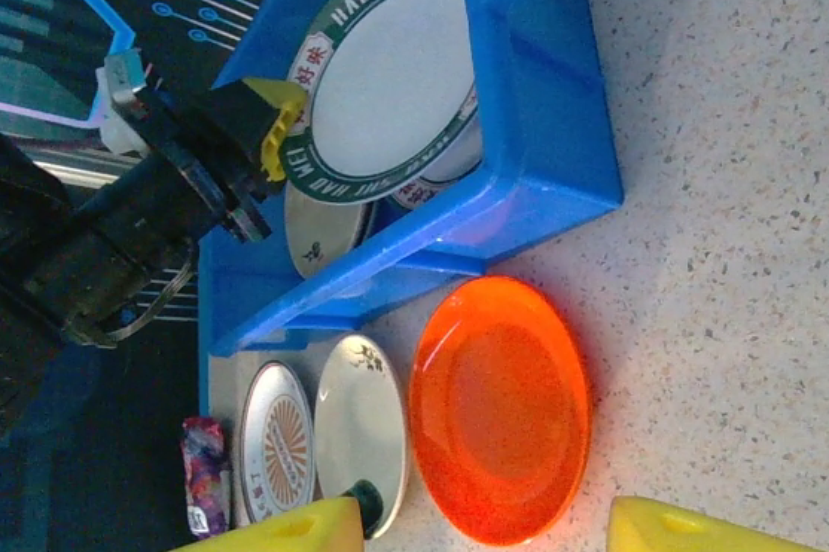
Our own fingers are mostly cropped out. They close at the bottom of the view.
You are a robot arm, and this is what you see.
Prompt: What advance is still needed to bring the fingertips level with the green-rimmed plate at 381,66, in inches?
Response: Approximately 12.3 in

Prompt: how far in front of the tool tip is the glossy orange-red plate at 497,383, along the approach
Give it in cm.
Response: Approximately 22.4 cm

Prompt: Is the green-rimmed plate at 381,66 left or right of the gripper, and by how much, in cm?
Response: 5.9 cm to the left

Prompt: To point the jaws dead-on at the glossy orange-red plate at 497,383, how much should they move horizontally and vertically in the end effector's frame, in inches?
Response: 0.4 in to the right; 4.7 in down

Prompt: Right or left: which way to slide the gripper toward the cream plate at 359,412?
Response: Left

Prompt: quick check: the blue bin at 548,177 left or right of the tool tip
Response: Right

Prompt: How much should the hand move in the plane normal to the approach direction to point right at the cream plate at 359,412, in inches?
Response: 3.8 in to the left; 8.3 in down

